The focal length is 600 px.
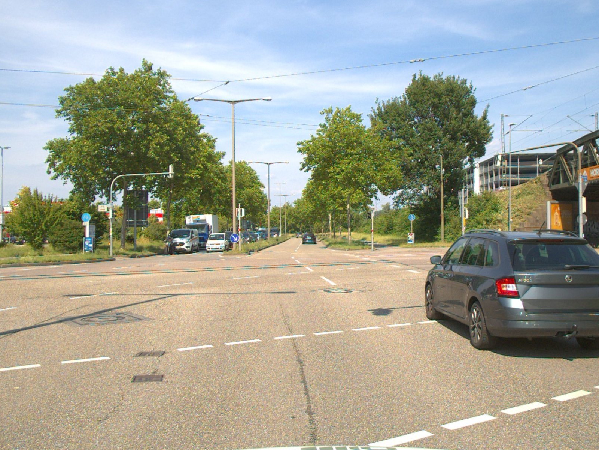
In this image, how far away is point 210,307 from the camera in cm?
1161

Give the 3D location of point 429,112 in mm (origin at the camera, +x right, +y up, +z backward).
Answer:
(13352, 10954, -61590)

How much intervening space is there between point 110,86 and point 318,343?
38.8 metres

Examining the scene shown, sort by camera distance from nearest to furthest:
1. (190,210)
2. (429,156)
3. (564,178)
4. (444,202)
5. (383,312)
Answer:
(383,312) < (564,178) < (429,156) < (444,202) < (190,210)

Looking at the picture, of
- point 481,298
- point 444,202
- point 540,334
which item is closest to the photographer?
point 540,334

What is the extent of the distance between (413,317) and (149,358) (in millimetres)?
4905

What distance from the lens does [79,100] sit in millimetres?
43037

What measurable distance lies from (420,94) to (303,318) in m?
56.0

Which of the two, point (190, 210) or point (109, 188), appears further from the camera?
point (190, 210)

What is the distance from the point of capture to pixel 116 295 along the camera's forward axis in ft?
45.2

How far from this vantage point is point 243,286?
1580cm

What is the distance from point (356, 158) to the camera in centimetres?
5320

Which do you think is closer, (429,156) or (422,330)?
(422,330)

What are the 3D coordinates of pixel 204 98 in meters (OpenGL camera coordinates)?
(-6.52, 8.29, -41.81)

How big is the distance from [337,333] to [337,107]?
5196 cm

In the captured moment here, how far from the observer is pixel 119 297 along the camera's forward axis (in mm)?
13324

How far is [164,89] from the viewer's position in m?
46.8

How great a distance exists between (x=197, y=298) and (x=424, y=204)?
5383 centimetres

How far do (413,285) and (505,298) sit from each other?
30.1 ft

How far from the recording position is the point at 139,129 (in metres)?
43.8

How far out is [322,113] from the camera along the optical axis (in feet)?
192

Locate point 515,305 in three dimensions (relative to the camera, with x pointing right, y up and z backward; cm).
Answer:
(245, -87, -679)

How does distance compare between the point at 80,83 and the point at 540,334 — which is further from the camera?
the point at 80,83
